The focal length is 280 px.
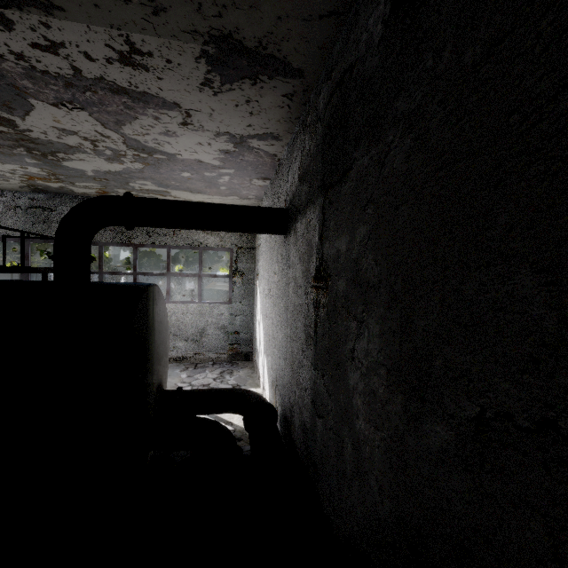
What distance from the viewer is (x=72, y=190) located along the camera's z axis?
10.6 meters

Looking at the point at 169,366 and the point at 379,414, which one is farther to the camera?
the point at 169,366

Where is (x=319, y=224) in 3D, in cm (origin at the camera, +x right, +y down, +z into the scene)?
(51, -83, 402)

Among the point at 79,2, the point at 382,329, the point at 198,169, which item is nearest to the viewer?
the point at 382,329

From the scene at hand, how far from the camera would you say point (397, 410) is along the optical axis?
2137 mm

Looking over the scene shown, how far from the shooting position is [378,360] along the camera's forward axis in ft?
7.91

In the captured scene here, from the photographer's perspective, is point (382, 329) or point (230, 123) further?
point (230, 123)

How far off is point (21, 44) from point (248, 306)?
33.6ft

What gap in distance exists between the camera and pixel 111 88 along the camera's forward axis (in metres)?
4.57

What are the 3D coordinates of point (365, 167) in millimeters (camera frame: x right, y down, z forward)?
(779, -1120, 2725)

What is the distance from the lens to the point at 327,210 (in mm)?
3742

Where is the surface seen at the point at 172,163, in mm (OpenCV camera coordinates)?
(-3018, -3258, 7695)

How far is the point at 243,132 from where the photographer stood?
5.88m

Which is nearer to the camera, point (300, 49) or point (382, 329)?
point (382, 329)

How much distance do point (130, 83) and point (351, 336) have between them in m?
5.04

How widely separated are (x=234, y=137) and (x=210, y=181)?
10.8ft

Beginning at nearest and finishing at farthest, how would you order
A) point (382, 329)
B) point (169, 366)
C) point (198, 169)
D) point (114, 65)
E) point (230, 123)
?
point (382, 329) < point (114, 65) < point (230, 123) < point (198, 169) < point (169, 366)

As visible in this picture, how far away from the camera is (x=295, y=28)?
11.0 ft

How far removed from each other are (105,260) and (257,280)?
141 feet

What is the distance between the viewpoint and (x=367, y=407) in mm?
2570

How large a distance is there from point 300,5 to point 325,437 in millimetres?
5000

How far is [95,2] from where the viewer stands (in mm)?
3102

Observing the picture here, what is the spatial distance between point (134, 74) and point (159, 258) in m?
45.0
